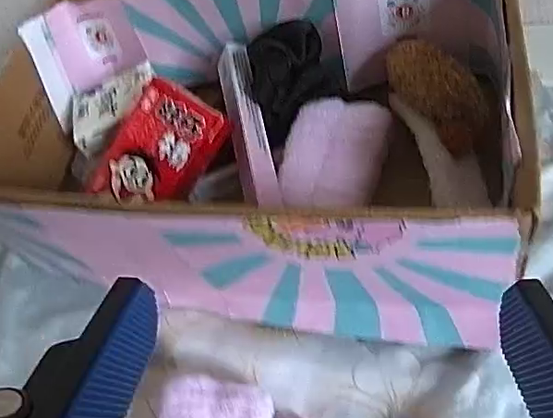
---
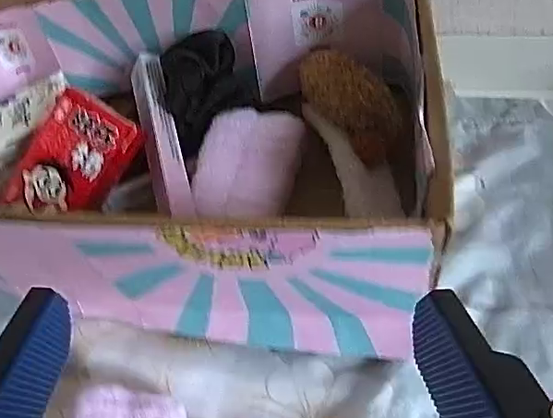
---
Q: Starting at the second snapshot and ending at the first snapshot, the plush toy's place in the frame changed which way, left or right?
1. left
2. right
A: 2. right
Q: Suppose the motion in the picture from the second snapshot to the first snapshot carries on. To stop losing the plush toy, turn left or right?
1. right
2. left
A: 1. right
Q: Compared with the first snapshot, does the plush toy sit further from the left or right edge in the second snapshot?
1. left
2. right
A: 2. right
